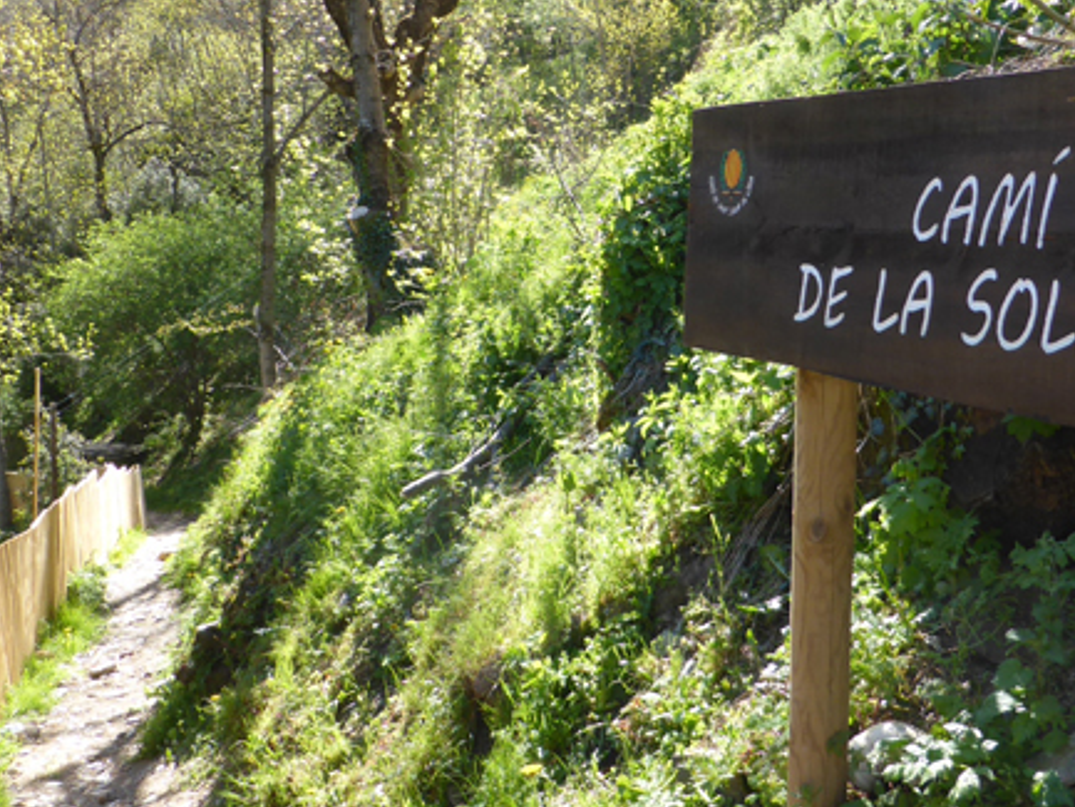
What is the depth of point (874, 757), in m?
2.447
